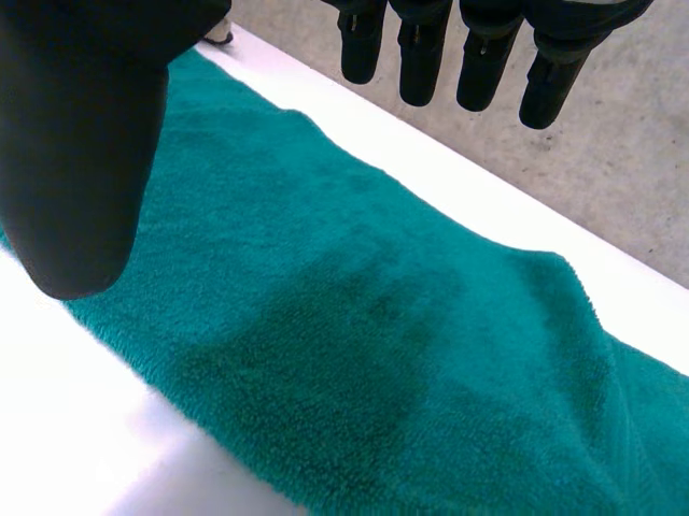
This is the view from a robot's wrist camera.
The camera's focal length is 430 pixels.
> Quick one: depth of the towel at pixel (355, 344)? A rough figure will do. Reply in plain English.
Measured from the camera, the towel at pixel (355, 344) is 9 inches away.
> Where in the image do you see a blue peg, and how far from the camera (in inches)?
This photo doesn't show any blue peg.
